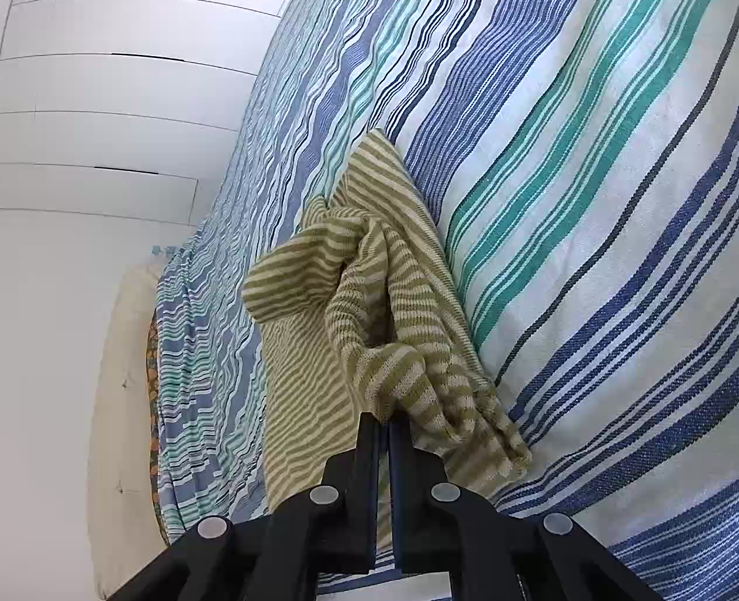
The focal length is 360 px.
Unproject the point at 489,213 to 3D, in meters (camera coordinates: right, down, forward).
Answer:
(0.045, -0.033, 0.127)

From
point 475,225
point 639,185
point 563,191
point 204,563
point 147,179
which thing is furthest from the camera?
point 147,179

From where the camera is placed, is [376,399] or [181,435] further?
[181,435]

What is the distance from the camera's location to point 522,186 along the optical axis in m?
0.114

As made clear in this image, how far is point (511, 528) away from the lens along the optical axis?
6.5cm

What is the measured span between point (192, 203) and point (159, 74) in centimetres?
96.9

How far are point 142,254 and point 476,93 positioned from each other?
2.416 metres

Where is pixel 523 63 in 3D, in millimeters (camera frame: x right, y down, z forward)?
(61, -98, 113)

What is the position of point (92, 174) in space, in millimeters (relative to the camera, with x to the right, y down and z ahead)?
(-1891, -904, 1804)

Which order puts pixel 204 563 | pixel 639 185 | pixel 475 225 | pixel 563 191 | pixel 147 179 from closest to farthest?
1. pixel 204 563
2. pixel 639 185
3. pixel 563 191
4. pixel 475 225
5. pixel 147 179

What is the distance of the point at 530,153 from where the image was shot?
0.111 metres

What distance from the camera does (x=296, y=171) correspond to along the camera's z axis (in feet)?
1.230

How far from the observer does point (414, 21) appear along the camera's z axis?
0.623 feet

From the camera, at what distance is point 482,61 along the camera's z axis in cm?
13.5

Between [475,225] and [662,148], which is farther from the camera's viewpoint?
[475,225]

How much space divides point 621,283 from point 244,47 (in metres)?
2.290

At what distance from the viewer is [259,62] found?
5.690ft

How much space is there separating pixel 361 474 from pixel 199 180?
2535 mm

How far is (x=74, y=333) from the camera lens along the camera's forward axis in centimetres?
138.3

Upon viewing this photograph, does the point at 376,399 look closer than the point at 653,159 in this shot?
No

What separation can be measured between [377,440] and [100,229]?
8.947 feet

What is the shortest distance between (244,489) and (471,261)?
0.565 m

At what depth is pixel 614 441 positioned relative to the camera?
72 mm
